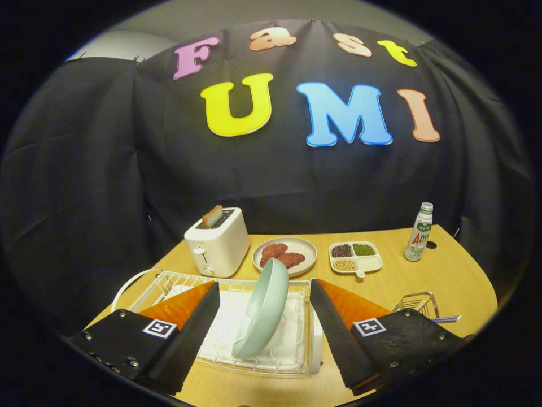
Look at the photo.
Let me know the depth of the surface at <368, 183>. 660 millimeters.
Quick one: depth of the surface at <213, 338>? 263 millimeters.
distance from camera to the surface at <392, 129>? 582 millimeters.
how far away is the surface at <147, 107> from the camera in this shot 702 millimeters.
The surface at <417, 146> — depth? 577 millimeters.
